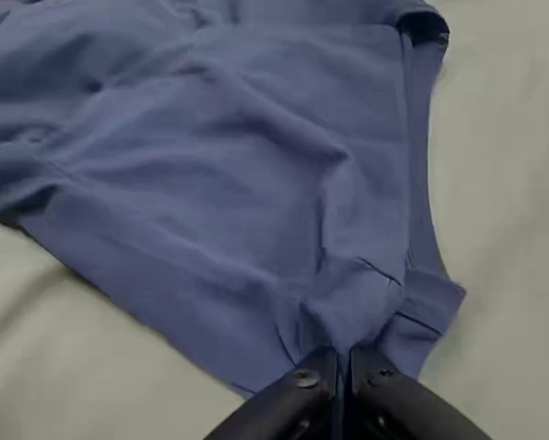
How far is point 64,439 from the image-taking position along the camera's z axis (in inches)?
4.82

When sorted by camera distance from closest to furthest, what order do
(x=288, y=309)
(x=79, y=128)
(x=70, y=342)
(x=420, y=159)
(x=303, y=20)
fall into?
(x=288, y=309)
(x=70, y=342)
(x=420, y=159)
(x=79, y=128)
(x=303, y=20)

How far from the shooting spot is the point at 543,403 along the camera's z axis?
101 mm

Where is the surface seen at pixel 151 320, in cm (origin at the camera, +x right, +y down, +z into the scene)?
(-4.3, 3.5, 13.1)

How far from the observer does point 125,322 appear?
140 millimetres

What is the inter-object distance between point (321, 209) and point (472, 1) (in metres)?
0.291

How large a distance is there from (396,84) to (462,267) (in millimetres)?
111

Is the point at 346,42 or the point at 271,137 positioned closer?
the point at 271,137

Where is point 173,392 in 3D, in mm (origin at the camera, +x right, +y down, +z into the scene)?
(-38, 61, 130)

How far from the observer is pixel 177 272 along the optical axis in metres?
0.135

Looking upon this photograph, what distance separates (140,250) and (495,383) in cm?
13.4

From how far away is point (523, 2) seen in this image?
0.285 meters

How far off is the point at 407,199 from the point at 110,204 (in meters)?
0.124

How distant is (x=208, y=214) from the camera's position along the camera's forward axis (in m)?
0.153

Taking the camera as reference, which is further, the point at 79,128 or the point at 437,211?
the point at 79,128

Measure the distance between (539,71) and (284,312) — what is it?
23.6cm

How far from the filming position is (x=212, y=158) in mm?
179

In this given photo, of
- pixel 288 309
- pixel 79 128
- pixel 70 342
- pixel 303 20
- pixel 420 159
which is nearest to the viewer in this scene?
pixel 288 309

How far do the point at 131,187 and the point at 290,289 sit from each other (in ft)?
0.313

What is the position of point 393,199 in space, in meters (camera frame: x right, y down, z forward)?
(0.050, -0.008, 0.159)

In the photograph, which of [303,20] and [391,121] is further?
[303,20]

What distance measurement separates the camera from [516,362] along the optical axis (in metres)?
0.112

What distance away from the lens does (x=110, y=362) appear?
14.0 cm
